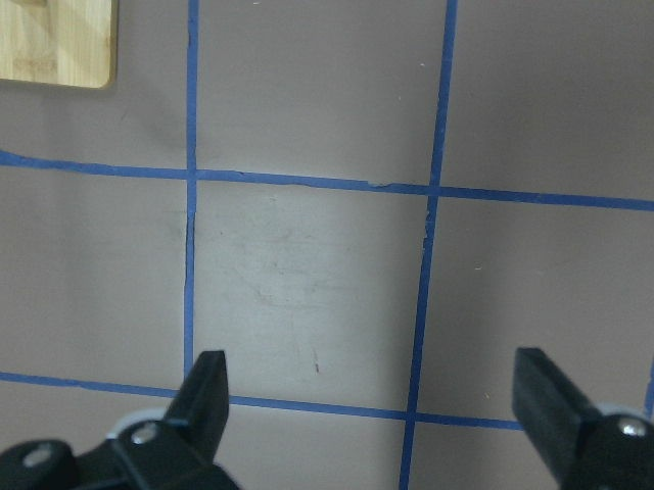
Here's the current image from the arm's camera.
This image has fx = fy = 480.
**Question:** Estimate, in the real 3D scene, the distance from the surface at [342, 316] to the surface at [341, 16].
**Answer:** about 290 millimetres

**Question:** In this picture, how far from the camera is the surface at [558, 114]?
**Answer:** about 446 millimetres

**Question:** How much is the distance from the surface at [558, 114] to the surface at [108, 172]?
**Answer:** about 440 millimetres

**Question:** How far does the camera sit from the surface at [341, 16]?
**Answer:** about 442 millimetres

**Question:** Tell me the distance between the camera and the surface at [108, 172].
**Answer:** about 479 millimetres

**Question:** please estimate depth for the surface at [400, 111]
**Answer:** about 454 millimetres

